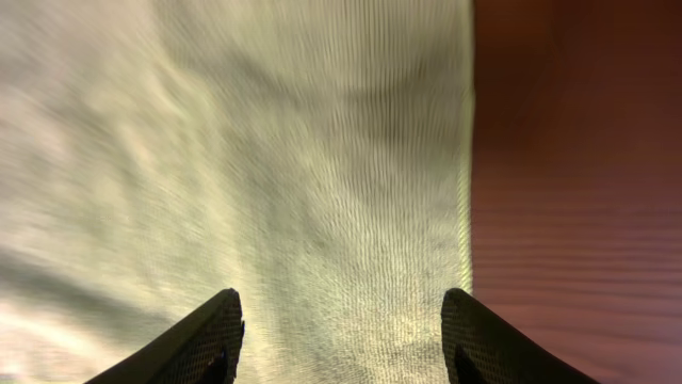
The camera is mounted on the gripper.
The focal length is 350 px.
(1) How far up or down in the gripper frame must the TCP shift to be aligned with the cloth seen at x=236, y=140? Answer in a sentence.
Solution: To bring the jaws onto the cloth vertically in the wrist view, the gripper should travel 3 centimetres up.
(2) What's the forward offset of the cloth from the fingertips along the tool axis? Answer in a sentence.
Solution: Measured along the approach axis, the fingertips are short of the cloth by 8 centimetres.
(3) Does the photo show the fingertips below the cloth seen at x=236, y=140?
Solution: Yes.
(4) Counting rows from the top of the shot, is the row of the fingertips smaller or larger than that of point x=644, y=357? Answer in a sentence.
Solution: The row number is smaller for the fingertips.
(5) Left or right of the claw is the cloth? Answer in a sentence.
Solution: To line up with the cloth, the gripper must shift left.
